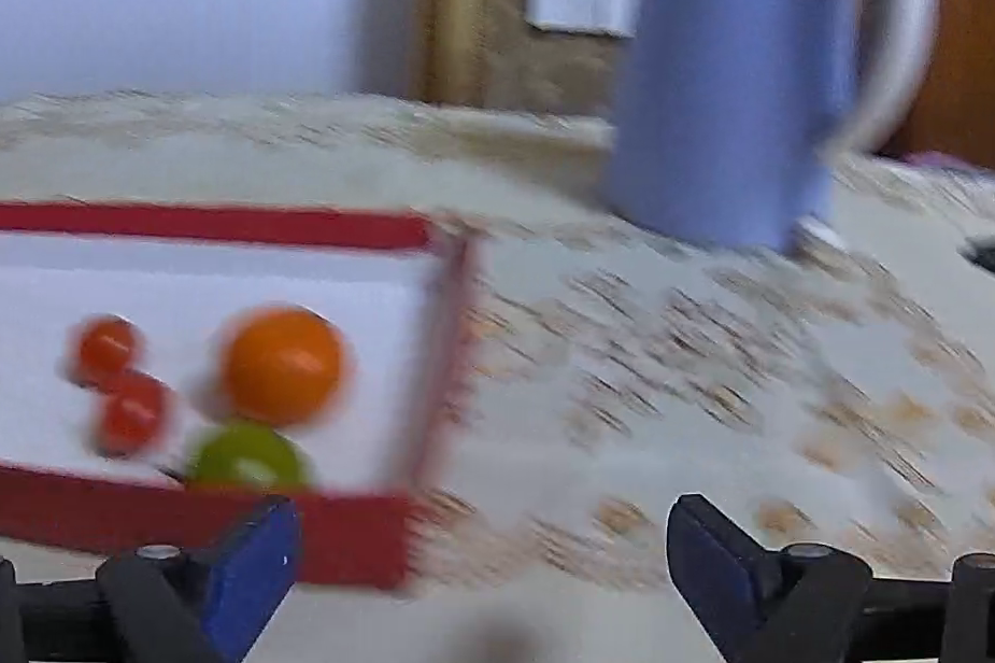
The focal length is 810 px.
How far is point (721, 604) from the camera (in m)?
0.108
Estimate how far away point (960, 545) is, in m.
0.228
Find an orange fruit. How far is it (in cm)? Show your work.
Pixel: (287, 360)
Opposite edges: (228, 340), (334, 393)
Apparent span = sqrt((334 - 228)^2 + (393 - 340)^2) = 119 px
Real span ≈ 4.0 cm
Depth = focal length * real span / apparent span = 810 * 4.0 / 119 = 27.2 cm
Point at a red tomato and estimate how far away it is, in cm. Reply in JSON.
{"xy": [131, 413], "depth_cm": 23.9}
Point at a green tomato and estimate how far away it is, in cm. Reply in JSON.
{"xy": [252, 456], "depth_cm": 20.8}
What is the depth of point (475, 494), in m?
0.249
